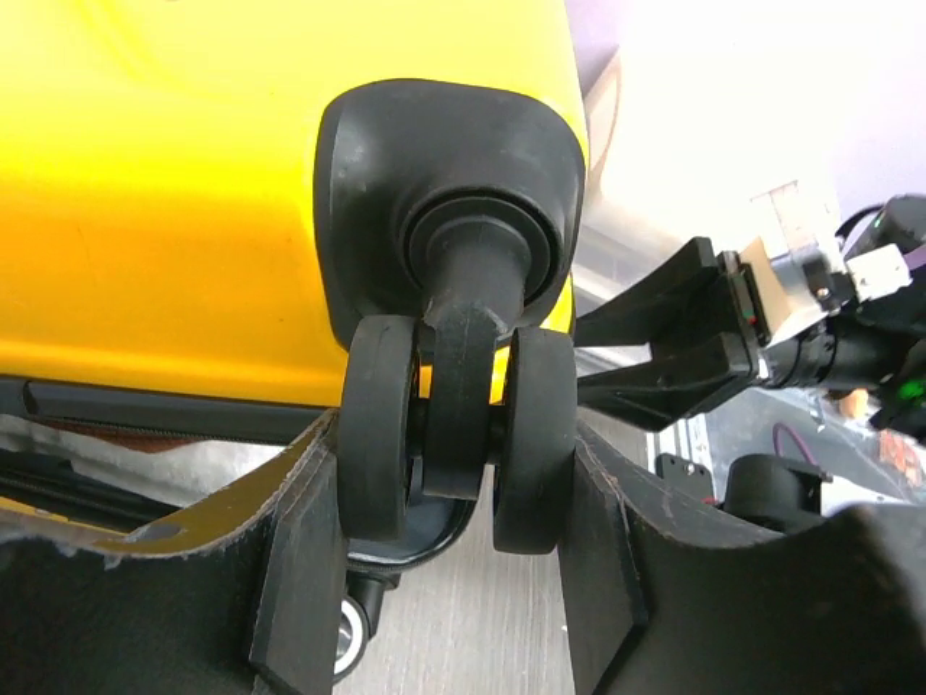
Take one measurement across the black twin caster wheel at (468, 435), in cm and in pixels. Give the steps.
True span ≈ 4.6 cm
Edges: (338, 424), (573, 444)
Span in pixels = sqrt((573 - 338)^2 + (444 - 424)^2) = 236 px
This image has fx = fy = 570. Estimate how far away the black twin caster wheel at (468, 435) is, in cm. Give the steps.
Depth = focal length * true span / span in pixels = 570 * 4.6 / 236 = 11.1 cm
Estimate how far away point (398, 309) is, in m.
0.17
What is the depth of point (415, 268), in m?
0.15
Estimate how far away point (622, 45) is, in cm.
48.5
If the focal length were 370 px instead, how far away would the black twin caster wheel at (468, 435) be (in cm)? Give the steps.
Depth = focal length * true span / span in pixels = 370 * 4.6 / 236 = 7.2 cm
